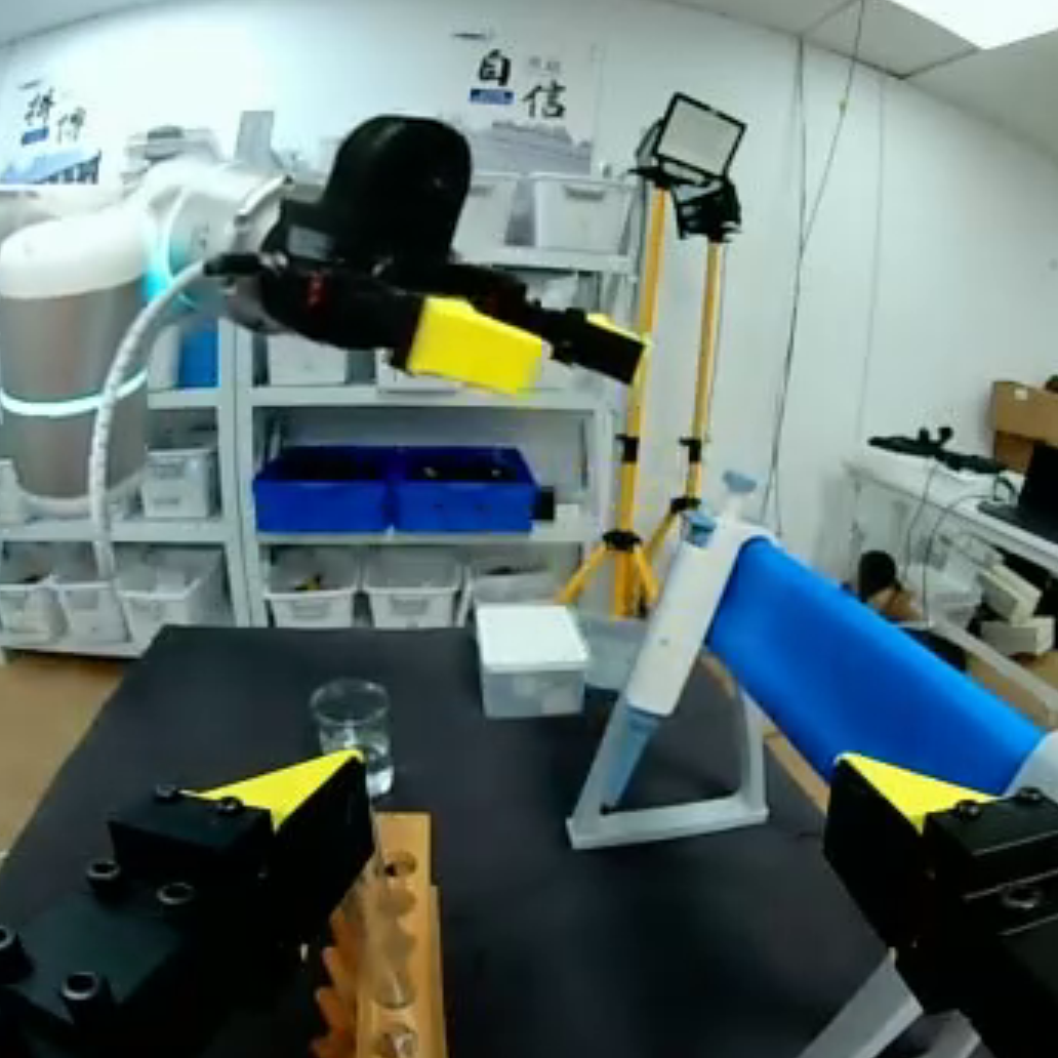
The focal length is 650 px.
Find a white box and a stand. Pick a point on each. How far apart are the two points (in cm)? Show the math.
White box: at (533, 656), depth: about 62.5 cm
Stand: at (868, 681), depth: about 23.7 cm
Difference across the image: about 18.4 cm
Depth difference = 62.5 - 23.7 = 38.8 cm
Distance = sqrt(difference across the image^2 + depth difference^2) = sqrt(18.4^2 + 38.8^2) = 42.9 cm
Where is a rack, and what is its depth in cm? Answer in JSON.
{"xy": [392, 1031], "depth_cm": 21.6}
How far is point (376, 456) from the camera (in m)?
2.242
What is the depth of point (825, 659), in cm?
26.4
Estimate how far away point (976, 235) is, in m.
2.629
